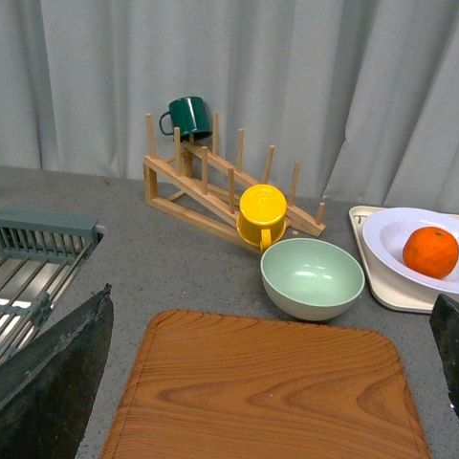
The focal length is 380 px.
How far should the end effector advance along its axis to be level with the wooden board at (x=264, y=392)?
7.5 in
